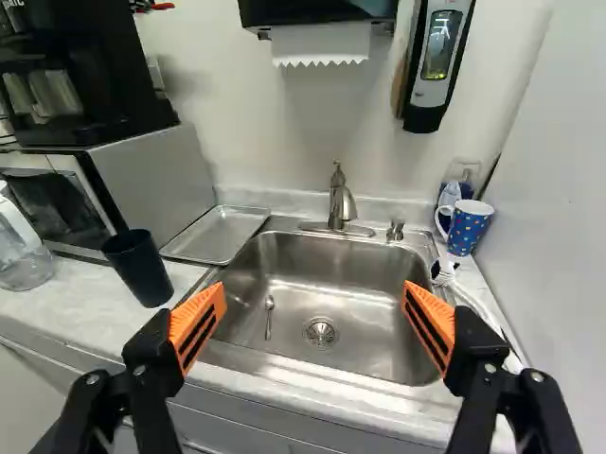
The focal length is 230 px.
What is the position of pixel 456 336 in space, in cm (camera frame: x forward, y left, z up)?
(11.5, -7.4, -5.1)

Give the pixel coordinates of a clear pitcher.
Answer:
(22, 248)

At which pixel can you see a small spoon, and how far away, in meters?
[269,309], 0.763 meters

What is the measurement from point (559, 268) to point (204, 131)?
1.00m

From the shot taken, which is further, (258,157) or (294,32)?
(258,157)

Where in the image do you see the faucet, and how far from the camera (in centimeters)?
(342, 200), 52.6 centimeters

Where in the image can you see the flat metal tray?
(217, 235)

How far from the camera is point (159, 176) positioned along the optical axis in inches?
24.61

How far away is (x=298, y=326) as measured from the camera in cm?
71.7

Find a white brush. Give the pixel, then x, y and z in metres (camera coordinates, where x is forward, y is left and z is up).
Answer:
(445, 273), at (0.530, -0.315, -0.088)

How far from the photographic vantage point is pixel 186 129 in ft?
2.29

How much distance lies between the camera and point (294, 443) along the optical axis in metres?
0.49

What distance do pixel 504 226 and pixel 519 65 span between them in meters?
0.39

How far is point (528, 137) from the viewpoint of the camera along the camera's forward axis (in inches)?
18.83

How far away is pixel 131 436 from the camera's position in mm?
958

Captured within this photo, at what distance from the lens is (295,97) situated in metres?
0.68

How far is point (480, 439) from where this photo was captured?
77 millimetres

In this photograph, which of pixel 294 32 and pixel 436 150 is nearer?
pixel 294 32

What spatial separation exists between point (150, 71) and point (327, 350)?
0.93 m

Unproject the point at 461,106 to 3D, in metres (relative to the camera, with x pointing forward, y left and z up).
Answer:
(0.595, -0.399, 0.347)

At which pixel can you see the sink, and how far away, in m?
(322, 283), 0.823 m

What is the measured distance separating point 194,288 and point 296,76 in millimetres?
651

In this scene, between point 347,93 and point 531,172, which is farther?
point 347,93
